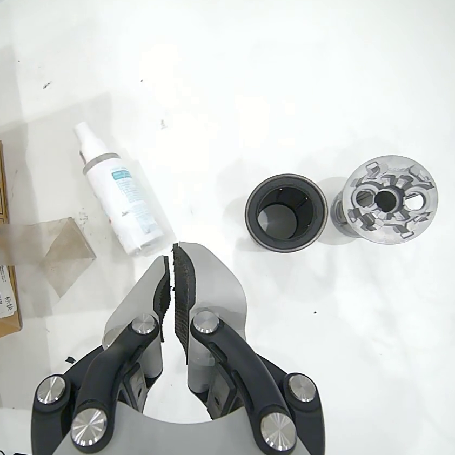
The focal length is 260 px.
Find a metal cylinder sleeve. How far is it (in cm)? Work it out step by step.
Pixel: (387, 201)
Edge pixels: (342, 188), (435, 210)
Size in pixels = √((435 - 342)² + (210 - 188)²) = 96 px
Real size ≈ 5.9 cm
Depth = focal length × real size / size in pixels = 260 × 5.9 / 96 = 16.0 cm
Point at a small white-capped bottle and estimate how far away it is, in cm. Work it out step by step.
Pixel: (132, 221)
Edge pixels: (95, 194), (131, 175)
Size in pixels = √((131 - 95)² + (194 - 175)²) = 41 px
Real size ≈ 4.0 cm
Depth = focal length × real size / size in pixels = 260 × 4.0 / 41 = 25.4 cm
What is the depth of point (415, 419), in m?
0.208
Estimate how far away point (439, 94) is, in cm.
19.9
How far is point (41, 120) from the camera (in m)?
0.293
